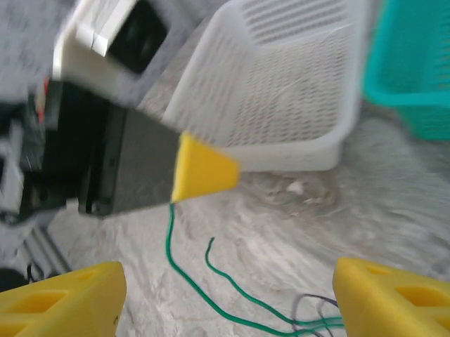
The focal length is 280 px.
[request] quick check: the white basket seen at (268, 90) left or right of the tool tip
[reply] right
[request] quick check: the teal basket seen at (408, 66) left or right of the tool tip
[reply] right
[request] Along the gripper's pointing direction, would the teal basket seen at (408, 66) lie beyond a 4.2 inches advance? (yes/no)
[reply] Yes.
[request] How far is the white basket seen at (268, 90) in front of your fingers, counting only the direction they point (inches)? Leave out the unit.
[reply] 16.1
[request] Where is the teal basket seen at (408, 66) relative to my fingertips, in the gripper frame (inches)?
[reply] right 8.1 / up 1.8 / forward 10.1
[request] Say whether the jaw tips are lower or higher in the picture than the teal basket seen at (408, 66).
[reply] Lower.
